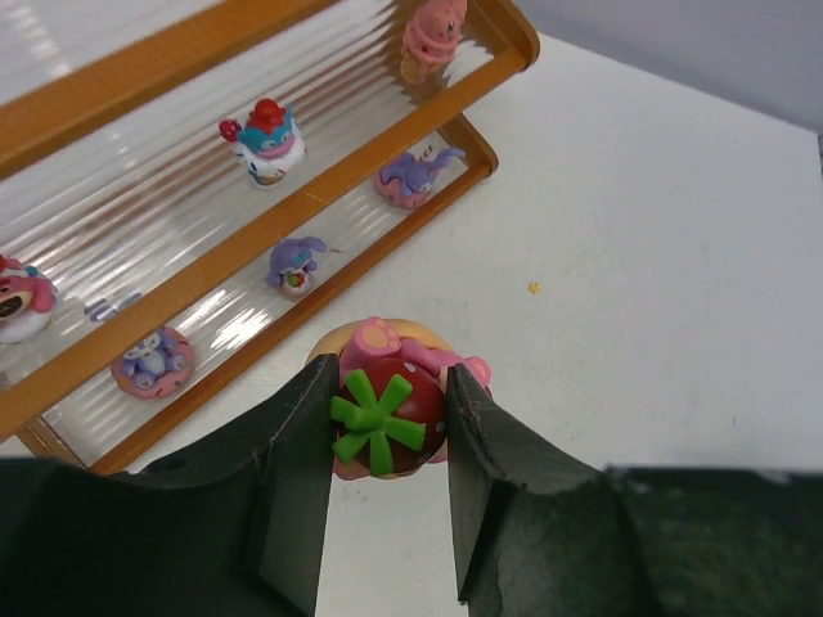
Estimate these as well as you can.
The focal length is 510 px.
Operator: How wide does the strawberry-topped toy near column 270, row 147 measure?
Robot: Close to 4.0 cm.
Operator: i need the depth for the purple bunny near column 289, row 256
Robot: Roughly 42.6 cm.
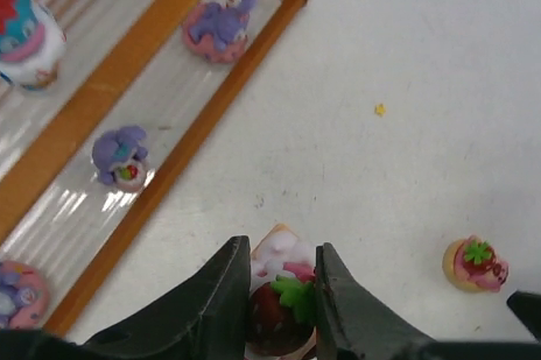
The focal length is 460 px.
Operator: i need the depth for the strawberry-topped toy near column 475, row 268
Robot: Roughly 44.1 cm.
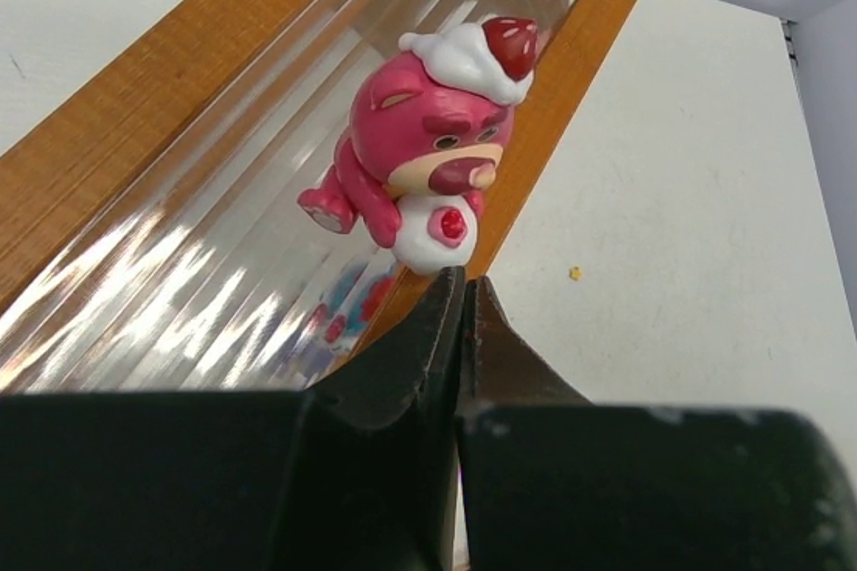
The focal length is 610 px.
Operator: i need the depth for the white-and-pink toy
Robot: Roughly 12.7 cm.
